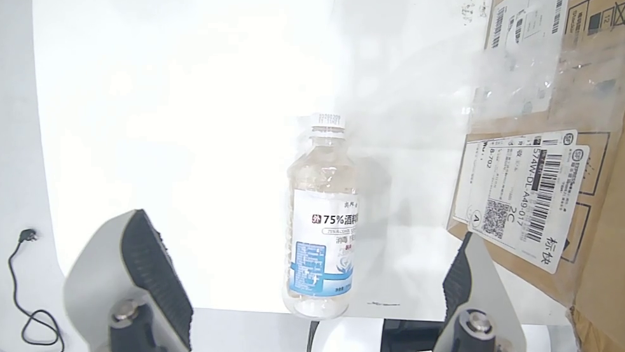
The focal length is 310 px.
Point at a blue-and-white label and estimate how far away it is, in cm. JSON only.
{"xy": [323, 221], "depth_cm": 24.6}
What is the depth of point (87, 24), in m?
0.266
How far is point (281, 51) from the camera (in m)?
0.276
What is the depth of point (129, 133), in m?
0.292
